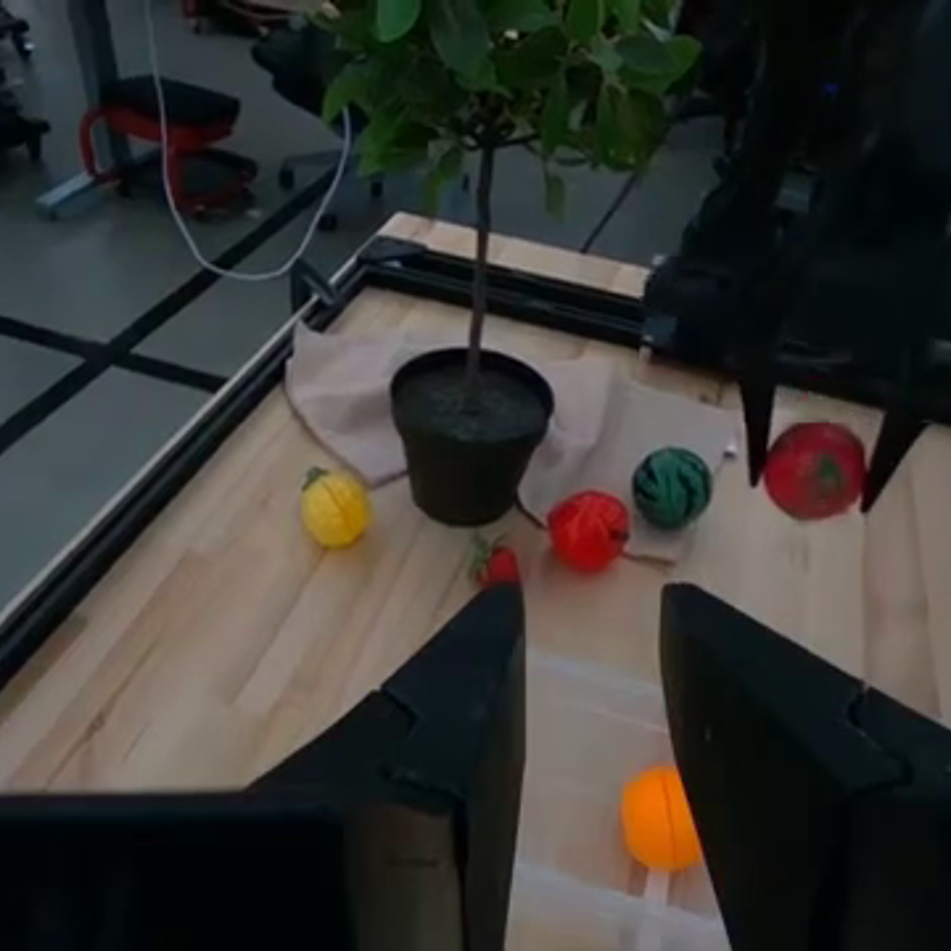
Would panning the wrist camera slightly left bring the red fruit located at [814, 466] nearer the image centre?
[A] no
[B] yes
A

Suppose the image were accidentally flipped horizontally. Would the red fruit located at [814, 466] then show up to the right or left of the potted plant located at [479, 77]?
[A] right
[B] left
B

